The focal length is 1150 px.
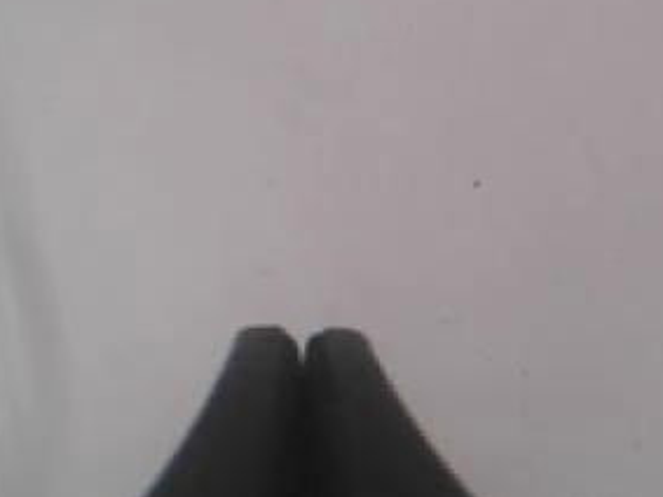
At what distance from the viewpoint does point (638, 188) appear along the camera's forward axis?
25.3 cm

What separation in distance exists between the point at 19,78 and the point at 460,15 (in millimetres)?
105

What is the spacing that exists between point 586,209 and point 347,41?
2.55 inches

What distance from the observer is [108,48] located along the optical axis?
268 mm

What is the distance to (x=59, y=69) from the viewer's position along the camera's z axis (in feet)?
0.89

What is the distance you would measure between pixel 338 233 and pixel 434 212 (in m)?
0.02

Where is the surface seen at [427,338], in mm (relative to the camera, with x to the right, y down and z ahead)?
(21, 20, 261)

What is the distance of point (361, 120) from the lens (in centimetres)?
26.1

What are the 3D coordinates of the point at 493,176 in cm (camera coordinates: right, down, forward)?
(3.6, -1.6, 25.7)

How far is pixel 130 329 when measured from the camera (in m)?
0.27

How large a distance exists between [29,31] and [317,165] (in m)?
0.08

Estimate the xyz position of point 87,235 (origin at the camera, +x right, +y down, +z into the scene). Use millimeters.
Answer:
(-57, -3, 271)

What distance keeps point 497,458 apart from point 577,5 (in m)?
0.10

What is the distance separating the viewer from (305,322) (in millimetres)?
265

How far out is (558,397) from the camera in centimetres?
25.8

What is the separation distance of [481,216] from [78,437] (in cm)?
10.7

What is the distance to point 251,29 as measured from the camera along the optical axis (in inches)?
10.35

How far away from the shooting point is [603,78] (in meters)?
0.25
